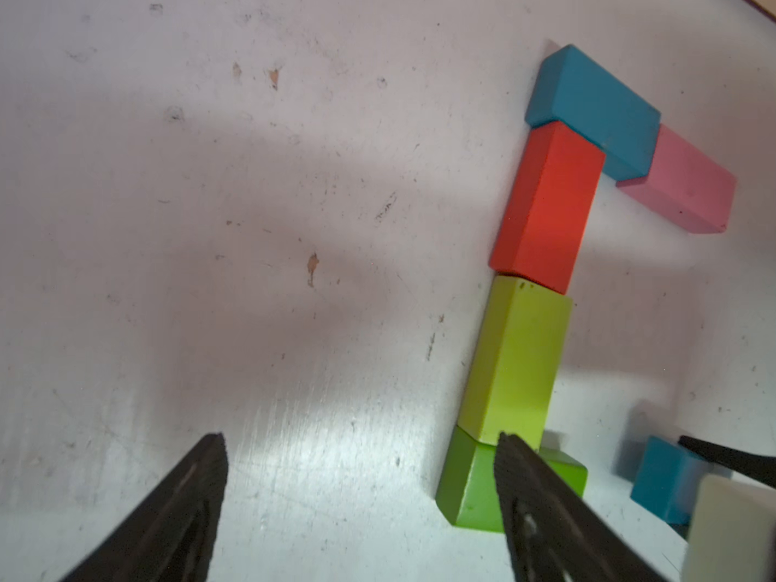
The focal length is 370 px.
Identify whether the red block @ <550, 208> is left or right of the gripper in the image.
right
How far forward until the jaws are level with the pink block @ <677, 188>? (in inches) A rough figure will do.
4 inches
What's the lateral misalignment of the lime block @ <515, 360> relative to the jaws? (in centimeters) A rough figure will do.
right by 6 centimeters
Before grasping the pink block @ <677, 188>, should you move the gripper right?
yep
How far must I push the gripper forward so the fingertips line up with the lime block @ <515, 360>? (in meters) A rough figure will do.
0.04 meters
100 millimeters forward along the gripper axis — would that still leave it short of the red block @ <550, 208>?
nope
